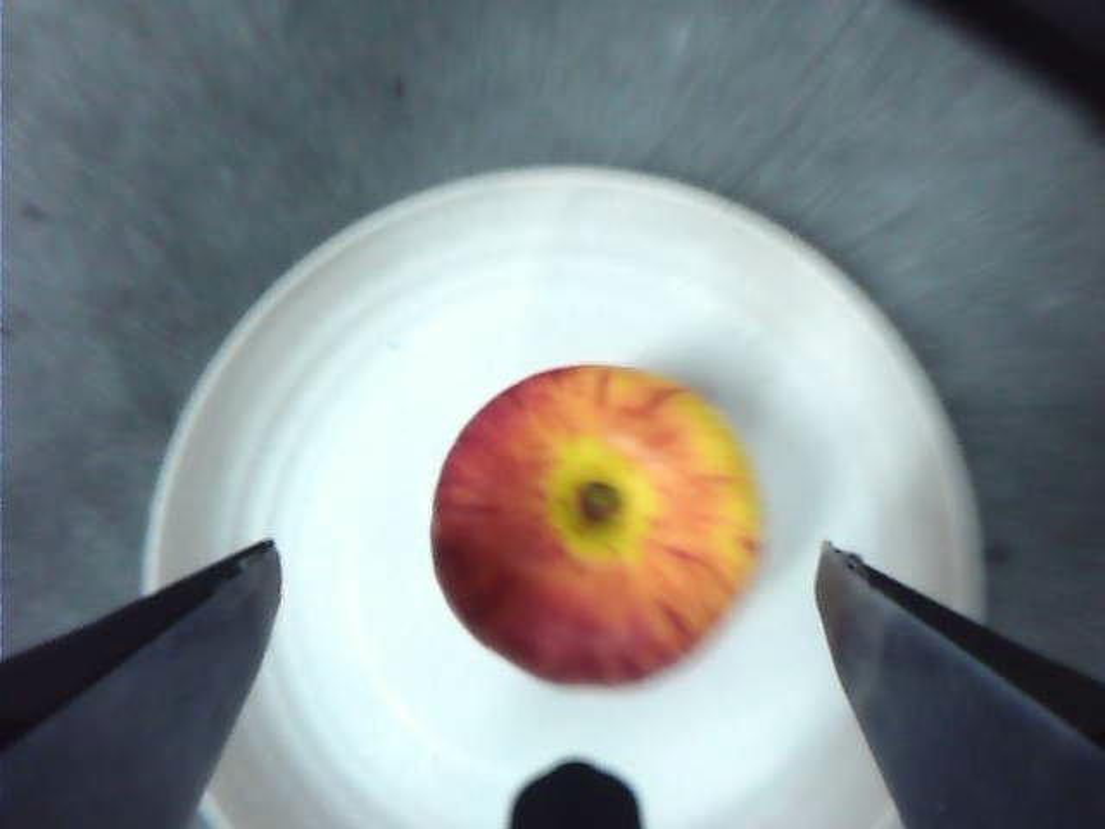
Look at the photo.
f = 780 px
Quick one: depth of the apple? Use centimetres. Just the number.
14.3
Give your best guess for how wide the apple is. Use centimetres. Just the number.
6.3
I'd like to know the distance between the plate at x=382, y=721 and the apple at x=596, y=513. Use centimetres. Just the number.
10.4
